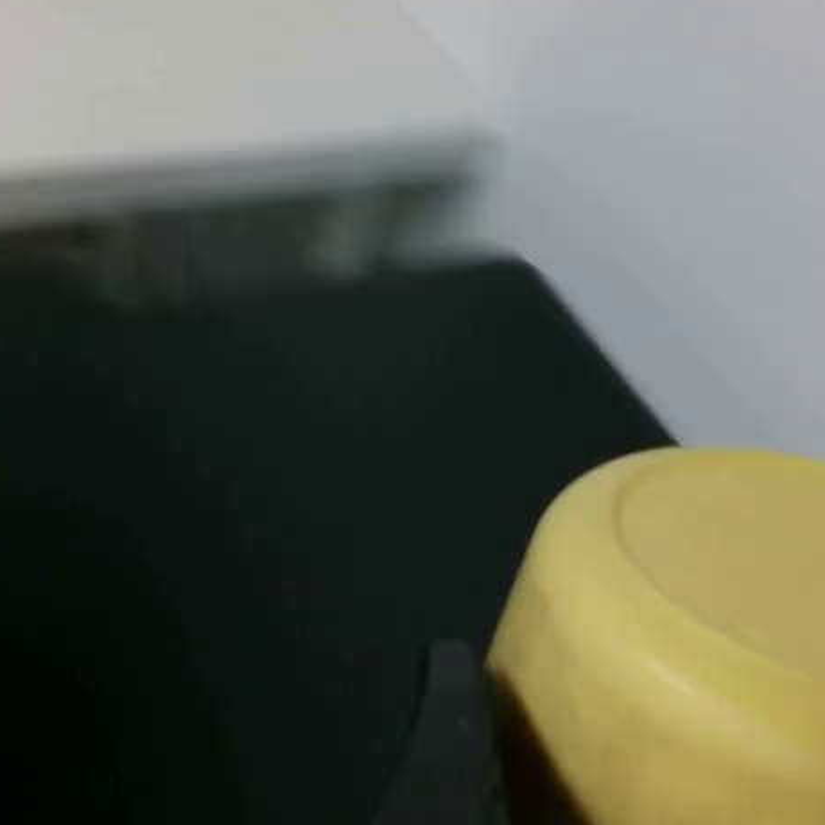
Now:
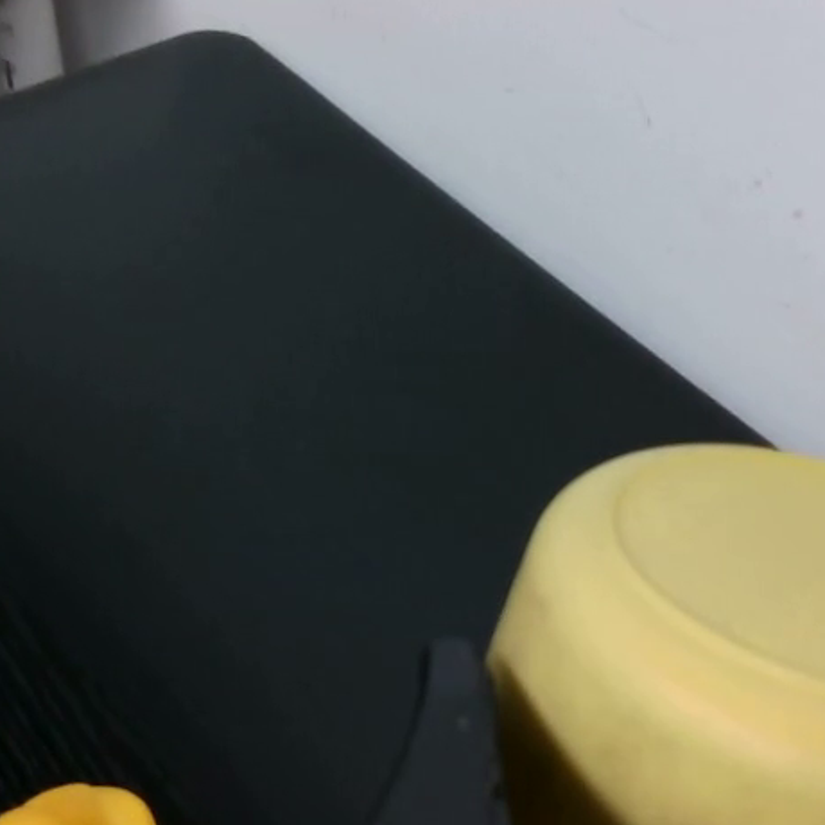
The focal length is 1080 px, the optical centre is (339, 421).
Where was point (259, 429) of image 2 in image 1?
[481, 618]
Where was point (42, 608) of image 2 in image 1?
[293, 725]
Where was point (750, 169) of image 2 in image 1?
out of view
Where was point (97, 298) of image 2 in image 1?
[368, 473]
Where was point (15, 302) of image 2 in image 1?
[305, 462]
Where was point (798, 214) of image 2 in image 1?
out of view
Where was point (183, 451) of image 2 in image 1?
[419, 621]
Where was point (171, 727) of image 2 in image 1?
out of view
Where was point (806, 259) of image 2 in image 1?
out of view
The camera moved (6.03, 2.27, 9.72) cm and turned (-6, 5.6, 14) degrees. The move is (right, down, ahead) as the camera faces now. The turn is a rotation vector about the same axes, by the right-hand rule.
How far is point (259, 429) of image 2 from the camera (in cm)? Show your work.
Match in image 1: (481, 618)
Lens distortion: small
Corrected for the turn = (481, 618) rotated by (6, -5.6, -14) degrees = (403, 476)
Parallax in x = 403 - 259 = 144 px
Pixels from centre = 403 - 339 = 64 px
Depth = (focal length * move right - pixels from centre * move ahead) / parallax = (1080 * 6.03 - 64 * 9.72) / 144 = (6512.4 - 622.08) / 144 = 5890.32 / 144 = 40.9 cm
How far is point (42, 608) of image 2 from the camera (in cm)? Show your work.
Match in image 1: (293, 725)
Lens distortion: small
Corrected for the turn = (293, 725) rotated by (6, -5.6, -14) degrees = (250, 623)
Parallax in x = 250 - 42 = 208 px
Pixels from centre = 250 - 339 = -89 px
Depth = (focal length * move right - pixels from centre * move ahead) / parallax = (1080 * 6.03 - (-89) * 9.72) / 208 = (6512.4 - (-865.08)) / 208 = 7377.48 / 208 = 35.5 cm
